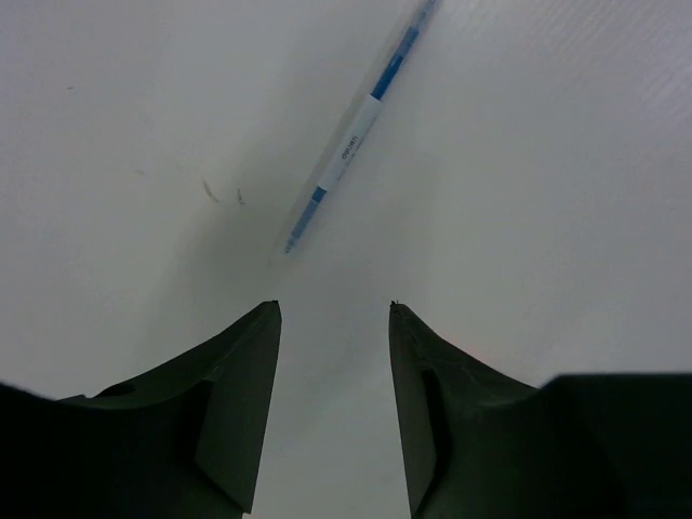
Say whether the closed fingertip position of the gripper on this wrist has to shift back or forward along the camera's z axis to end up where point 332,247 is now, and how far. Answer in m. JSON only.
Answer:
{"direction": "forward", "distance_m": 0.078}

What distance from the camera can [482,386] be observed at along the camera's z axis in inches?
2.96

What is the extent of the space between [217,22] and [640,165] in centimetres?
19.7

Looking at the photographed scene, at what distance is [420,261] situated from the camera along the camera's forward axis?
0.735 feet

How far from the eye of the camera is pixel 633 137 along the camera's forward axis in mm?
182

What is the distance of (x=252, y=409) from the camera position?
0.114 metres

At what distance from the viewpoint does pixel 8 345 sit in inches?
11.86

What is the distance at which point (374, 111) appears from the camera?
19.0 centimetres

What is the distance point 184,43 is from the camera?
0.189 m

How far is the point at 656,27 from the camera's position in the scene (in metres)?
0.163

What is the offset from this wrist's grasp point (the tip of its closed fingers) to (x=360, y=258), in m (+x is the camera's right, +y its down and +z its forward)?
(0.012, -0.019, 0.079)

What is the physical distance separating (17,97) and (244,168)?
12.0 cm

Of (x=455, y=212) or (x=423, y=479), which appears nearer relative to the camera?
(x=423, y=479)

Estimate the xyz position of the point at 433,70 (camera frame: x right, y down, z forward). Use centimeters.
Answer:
(3.5, -8.1, 18.0)

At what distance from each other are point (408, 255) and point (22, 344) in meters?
0.281

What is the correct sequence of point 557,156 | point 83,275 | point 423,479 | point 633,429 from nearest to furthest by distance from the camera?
point 633,429 < point 423,479 < point 557,156 < point 83,275

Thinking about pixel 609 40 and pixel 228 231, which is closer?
pixel 609 40

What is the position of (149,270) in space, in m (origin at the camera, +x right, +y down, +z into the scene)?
(-0.120, 0.007, 0.252)

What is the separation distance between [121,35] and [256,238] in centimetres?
11.3

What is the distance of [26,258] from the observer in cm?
26.1

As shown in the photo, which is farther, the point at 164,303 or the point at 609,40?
the point at 164,303

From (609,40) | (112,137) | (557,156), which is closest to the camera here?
(609,40)

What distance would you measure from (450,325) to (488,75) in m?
0.132

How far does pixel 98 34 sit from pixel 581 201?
23.6 centimetres

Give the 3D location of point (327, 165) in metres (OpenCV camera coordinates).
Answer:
(-0.011, -0.046, 0.206)

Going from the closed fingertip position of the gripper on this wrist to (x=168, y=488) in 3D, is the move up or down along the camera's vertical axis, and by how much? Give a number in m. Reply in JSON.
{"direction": "down", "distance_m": 0.017}

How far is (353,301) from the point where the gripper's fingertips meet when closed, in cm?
9.3
